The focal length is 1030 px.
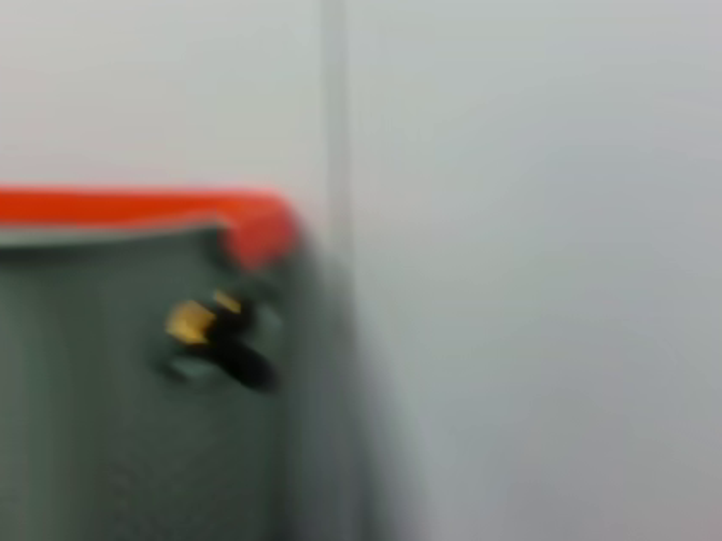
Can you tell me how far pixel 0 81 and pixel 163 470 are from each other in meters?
0.368

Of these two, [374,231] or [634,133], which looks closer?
[634,133]

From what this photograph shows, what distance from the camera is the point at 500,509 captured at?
1.781ft

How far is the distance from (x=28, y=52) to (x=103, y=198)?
0.133 metres

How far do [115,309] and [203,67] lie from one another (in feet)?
0.820

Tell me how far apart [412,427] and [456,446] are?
27 mm

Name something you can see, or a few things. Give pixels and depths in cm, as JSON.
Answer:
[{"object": "box", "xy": [57, 427], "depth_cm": 38.3}]

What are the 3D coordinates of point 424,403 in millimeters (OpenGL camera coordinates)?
(34, -72, -558)

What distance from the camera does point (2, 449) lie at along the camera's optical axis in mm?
382

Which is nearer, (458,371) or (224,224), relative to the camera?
(224,224)

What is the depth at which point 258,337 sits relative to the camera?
517 mm

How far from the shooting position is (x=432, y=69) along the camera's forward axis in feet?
1.737

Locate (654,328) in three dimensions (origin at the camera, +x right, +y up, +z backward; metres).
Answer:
(0.135, -0.027, -0.486)

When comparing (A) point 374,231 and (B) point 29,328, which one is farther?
(A) point 374,231

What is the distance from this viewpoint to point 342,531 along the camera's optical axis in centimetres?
60.1

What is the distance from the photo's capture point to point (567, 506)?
522 millimetres

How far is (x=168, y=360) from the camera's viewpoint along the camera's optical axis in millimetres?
432

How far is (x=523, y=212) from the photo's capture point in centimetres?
51.3
